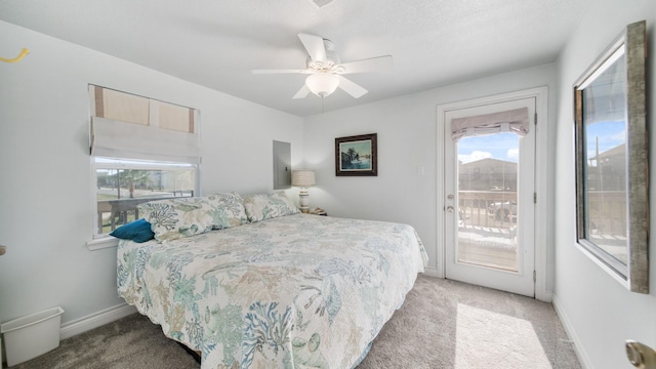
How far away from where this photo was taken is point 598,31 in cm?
142

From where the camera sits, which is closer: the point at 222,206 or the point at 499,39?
the point at 499,39

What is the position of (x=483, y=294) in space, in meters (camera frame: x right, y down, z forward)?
(1.68, 1.19, 2.58)

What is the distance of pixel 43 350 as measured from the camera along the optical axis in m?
1.74

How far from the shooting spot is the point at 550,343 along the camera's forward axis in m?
1.80

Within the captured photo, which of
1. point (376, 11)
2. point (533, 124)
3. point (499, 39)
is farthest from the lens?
point (533, 124)

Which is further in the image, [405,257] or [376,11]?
[405,257]

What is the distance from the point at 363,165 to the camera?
3.65m

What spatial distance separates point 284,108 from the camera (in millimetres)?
3754

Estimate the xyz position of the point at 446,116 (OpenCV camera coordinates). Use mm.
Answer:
(1477, -850, 2963)

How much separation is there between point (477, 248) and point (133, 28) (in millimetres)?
3917

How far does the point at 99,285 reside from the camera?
7.02ft

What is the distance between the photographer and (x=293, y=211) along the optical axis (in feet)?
10.7

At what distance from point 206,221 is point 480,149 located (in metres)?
3.04

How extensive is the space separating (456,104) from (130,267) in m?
3.72

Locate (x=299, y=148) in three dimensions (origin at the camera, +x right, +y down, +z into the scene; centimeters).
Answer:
(-51, -65, 427)

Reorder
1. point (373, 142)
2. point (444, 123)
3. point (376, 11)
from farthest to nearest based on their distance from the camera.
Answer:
1. point (373, 142)
2. point (444, 123)
3. point (376, 11)

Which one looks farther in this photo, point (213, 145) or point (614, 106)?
point (213, 145)

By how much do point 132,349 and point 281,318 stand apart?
5.44 feet

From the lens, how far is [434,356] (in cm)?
169

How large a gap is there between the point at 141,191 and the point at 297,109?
93.0 inches

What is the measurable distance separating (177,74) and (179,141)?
2.36 ft

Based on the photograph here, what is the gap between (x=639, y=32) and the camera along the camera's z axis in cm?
94
